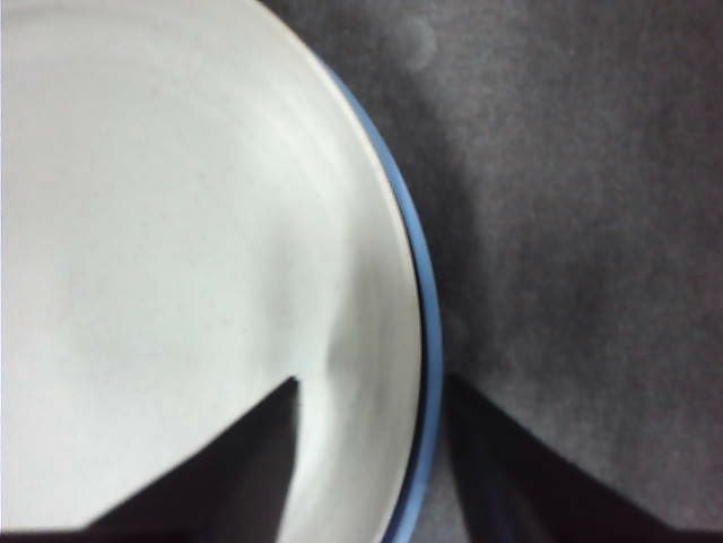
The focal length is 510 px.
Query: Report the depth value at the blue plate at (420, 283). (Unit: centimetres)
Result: 11.7
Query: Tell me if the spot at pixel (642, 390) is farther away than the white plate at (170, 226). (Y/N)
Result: N
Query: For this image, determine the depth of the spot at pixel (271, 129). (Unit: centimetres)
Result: 14.4
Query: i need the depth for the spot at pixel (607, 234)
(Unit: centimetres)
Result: 13.1
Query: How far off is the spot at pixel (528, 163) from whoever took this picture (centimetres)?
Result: 13.6
